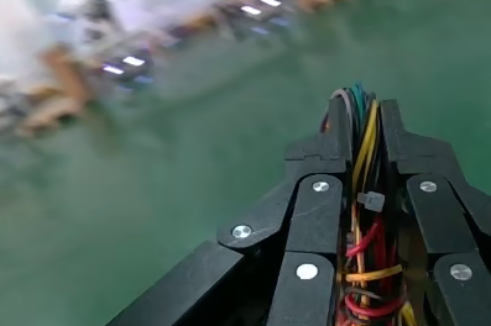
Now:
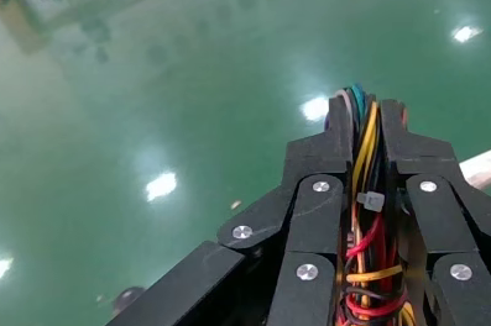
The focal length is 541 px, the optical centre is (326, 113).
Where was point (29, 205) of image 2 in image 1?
[102, 313]
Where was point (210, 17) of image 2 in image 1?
[275, 126]
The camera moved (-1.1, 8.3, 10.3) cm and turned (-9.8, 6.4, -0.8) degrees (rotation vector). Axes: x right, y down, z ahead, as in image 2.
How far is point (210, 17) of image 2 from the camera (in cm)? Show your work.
Same point in image 1: (275, 126)
Lens distortion: small
Corrected for the turn = (275, 126) rotated by (9.8, -6.4, 0.8) degrees = (213, 31)
Parallax in y = 31 - 17 = 14 px
Pixels from centre = 31 - 113 = -82 px
Depth = (focal length * move down - pixels from centre * move ahead) / parallax = (541 * 8.3 - (-82) * 10.3) / 14 = (4490.3 - (-844.6)) / 14 = 5334.9 / 14 = 381.1 cm
